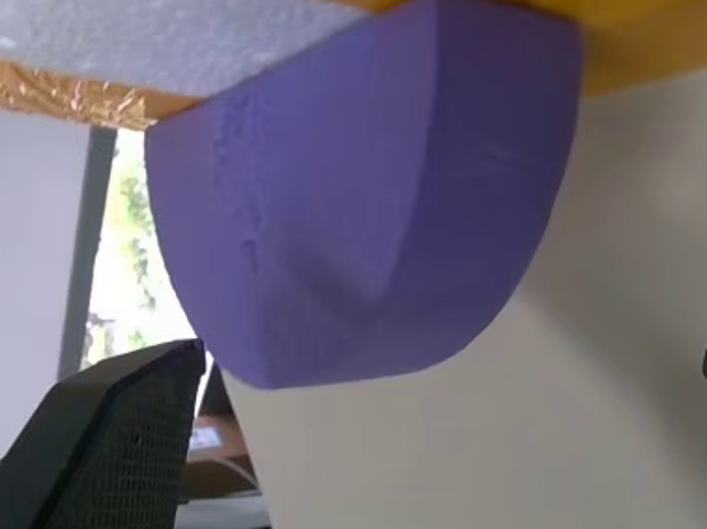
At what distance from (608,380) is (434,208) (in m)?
0.070

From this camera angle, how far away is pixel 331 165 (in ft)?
0.314

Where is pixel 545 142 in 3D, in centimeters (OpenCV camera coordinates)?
(2.3, -1.5, 8.9)

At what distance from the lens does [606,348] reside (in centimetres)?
13.6

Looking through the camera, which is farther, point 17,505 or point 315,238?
point 315,238

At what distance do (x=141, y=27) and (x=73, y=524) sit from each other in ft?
0.202

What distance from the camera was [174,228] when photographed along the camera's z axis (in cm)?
14.1

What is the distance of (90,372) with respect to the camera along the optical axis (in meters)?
0.083

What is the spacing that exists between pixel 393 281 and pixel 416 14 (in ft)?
0.099

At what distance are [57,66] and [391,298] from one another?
6.0cm

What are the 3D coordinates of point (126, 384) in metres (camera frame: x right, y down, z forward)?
(-0.024, 0.013, 0.078)

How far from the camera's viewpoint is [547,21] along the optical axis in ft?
0.282

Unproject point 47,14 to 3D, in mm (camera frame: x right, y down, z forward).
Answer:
(-37, -30, 92)

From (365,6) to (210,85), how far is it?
4.0 centimetres

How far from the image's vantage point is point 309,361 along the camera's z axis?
0.338ft

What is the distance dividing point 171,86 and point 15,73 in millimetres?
22

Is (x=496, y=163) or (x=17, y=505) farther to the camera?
(x=496, y=163)

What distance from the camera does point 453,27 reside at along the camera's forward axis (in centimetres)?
8.0

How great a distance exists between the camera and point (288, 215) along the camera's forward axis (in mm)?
105

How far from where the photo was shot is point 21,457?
0.067m
